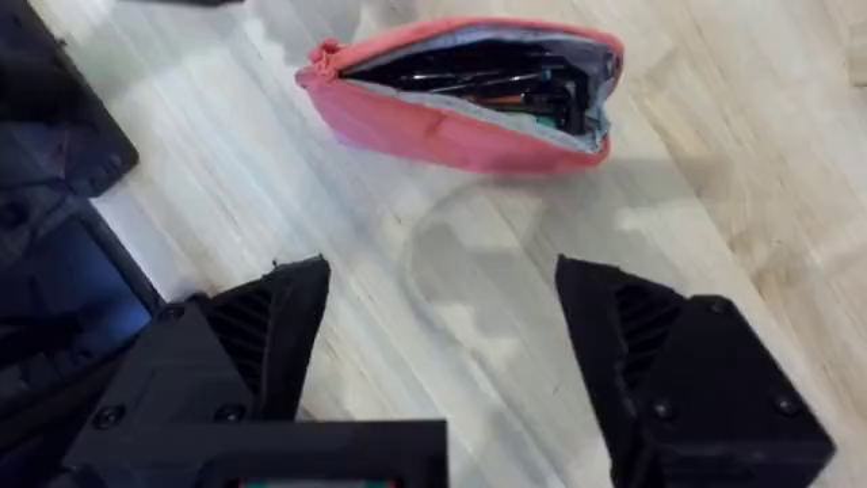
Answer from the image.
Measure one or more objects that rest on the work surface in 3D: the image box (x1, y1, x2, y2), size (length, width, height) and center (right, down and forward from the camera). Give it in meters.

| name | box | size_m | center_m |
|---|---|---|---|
| pink pencil case | [297, 18, 623, 174] | [0.210, 0.093, 0.096] | [0.020, -0.102, 0.355] |

